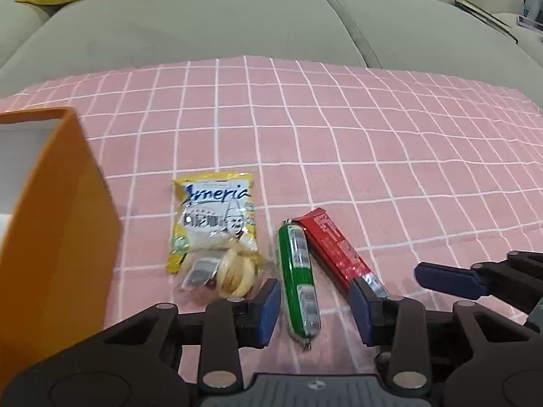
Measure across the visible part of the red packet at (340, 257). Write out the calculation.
Physical size ≈ 2.4 cm
Edge pixels: (328, 267), (353, 247)
Size in the image = sqrt((353 - 328)^2 + (267 - 247)^2) = 32 px
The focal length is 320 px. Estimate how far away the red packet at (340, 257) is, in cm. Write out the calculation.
Depth = focal length * physical size / size in the image = 320 * 2.4 / 32 = 24.0 cm
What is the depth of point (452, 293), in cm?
17.7
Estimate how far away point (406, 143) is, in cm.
34.5
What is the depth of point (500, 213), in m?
0.310
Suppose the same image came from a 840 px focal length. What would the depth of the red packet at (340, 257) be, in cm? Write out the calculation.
Depth = focal length * physical size / size in the image = 840 * 2.4 / 32 = 63.0 cm
